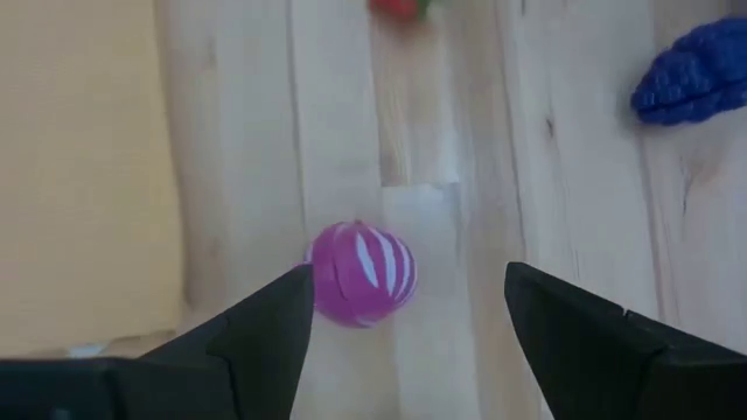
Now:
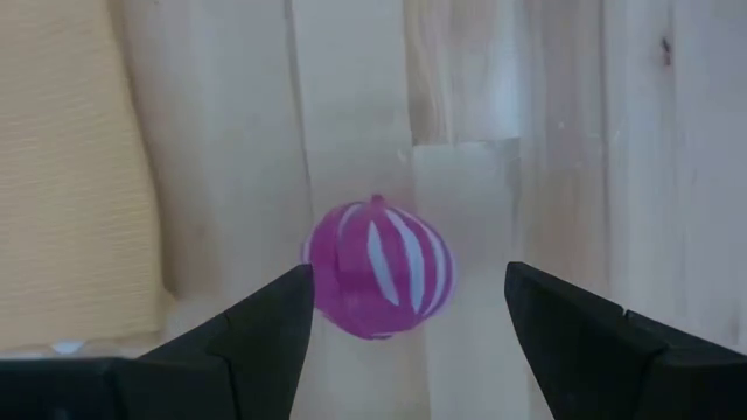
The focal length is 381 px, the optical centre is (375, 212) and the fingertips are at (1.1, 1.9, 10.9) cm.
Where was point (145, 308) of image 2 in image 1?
[167, 309]
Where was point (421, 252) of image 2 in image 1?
[394, 255]
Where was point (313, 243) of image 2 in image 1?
[314, 248]
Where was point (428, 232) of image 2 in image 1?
[398, 240]
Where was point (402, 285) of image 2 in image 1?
[382, 280]
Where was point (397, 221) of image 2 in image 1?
[376, 233]
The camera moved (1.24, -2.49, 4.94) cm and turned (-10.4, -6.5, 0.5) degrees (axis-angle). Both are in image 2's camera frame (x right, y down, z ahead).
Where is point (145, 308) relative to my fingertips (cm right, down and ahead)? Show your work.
Match in image 1: (167, 309)
Lens distortion: small
Corrected for the turn = (167, 309) rotated by (10.4, 6.5, -0.5) degrees = (225, 236)
Shift in x = 225 - 145 = 80 px
Pixels from centre = 225 - 375 = -150 px
Depth = (focal length * move right - pixels from centre * move ahead) / shift = (381 * 1.24 - (-150) * 4.94) / 80 = (472.44 - (-741)) / 80 = 1213.44 / 80 = 15.2 cm
Right of the camera = (x - centre x) * depth / focal length = (145 - 375) * 15.2 / 381 = -9.2 cm
Down from the camera = (y - centre y) * depth / focal length = (308 - 212) * 15.2 / 381 = 3.8 cm
Offset = (right, down, depth) - fingertips = (-9.2, 3.8, 15.2) - (1.1, 1.9, 10.9) = (-10.3, 1.9, 4.3) cm
Between the fingers? no
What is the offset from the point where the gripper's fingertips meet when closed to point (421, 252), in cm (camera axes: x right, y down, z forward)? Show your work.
Match in image 1: (394, 255)
Lens distortion: small
Corrected for the turn = (394, 255) rotated by (10.4, 6.5, -0.5) degrees = (438, 185)
Shift in y = 185 - 252 = -67 px
Pixels from centre = 185 - 212 = -27 px
Depth = (focal length * move down - pixels from centre * move ahead) / shift = (381 * (-2.49) - (-27) * 4.94) / (-67) = (-948.69 - (-133.38)) / (-67) = -815.31 / (-67) = 12.2 cm
Right of the camera = (x - centre x) * depth / focal length = (421 - 375) * 12.2 / 381 = 1.5 cm
Down from the camera = (y - centre y) * depth / focal length = (252 - 212) * 12.2 / 381 = 1.3 cm
Offset = (right, down, depth) - fingertips = (1.5, 1.3, 12.2) - (1.1, 1.9, 10.9) = (0.4, -0.6, 1.3) cm
Between the fingers? maybe
